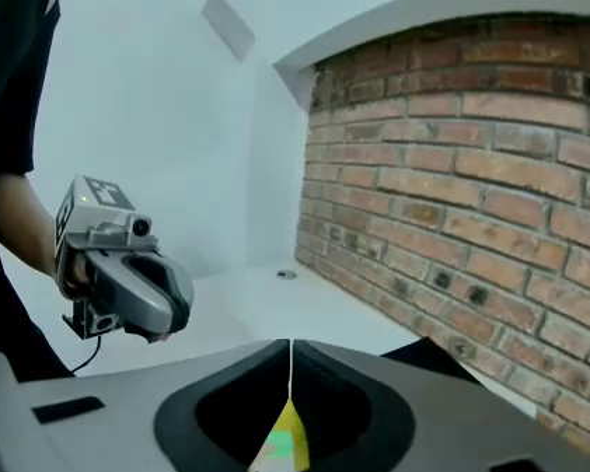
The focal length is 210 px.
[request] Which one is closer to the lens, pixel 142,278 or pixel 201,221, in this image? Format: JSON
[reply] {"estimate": "pixel 142,278"}
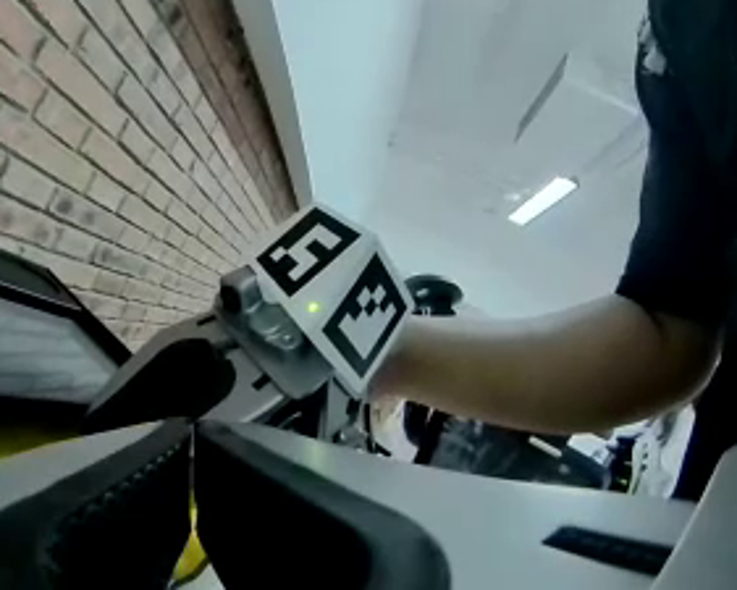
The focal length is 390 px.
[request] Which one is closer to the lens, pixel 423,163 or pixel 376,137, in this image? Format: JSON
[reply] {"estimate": "pixel 376,137"}
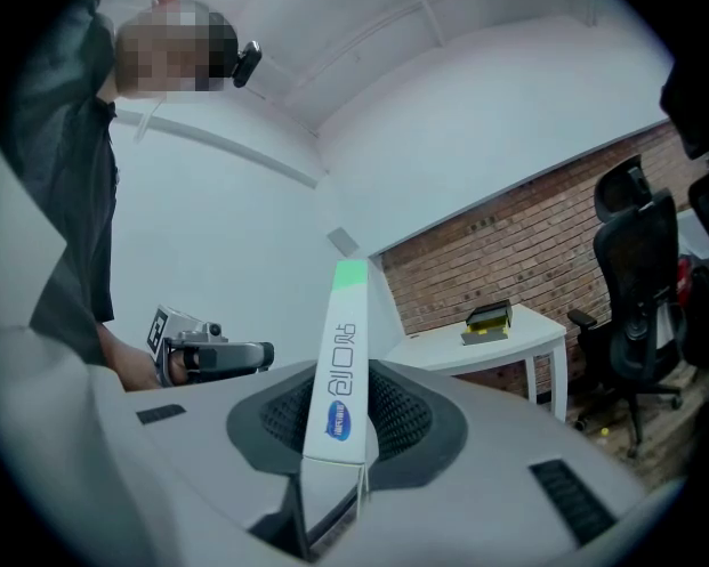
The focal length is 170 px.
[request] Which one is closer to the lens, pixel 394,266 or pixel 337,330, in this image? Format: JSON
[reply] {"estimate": "pixel 337,330"}
